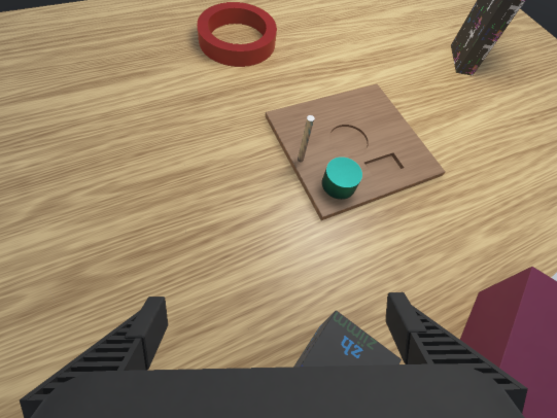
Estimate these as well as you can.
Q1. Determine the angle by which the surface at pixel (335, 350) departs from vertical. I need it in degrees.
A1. around 90°

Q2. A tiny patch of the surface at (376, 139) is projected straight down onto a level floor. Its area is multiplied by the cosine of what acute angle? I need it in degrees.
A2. around 0°

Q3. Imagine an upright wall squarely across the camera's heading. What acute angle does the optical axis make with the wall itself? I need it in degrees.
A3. around 29°

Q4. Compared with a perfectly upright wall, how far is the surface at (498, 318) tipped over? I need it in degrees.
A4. around 0°

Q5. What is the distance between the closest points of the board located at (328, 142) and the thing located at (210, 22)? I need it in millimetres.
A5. around 87mm

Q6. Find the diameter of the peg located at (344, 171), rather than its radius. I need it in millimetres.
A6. around 36mm

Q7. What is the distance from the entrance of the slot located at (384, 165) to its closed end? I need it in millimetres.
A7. around 6mm

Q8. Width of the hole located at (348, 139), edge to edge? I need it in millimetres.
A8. around 45mm

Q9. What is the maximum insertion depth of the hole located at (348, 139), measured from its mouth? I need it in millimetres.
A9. around 4mm

